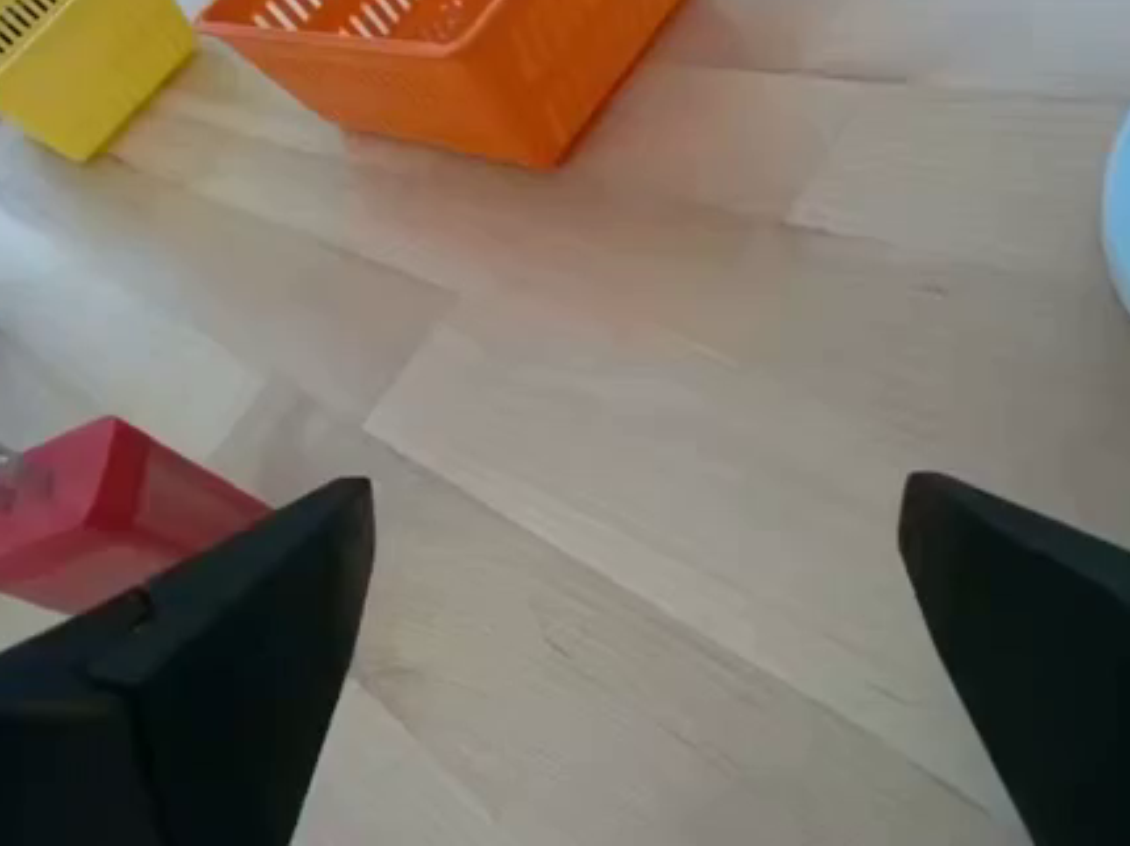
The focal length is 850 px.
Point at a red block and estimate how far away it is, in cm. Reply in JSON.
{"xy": [124, 508], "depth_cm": 17.9}
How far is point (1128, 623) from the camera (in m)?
0.069
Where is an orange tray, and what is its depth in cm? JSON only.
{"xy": [503, 61], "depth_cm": 21.4}
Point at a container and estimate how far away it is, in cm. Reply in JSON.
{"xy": [72, 40], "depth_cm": 39.1}
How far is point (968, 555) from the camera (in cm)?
9.1
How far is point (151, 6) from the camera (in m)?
0.411
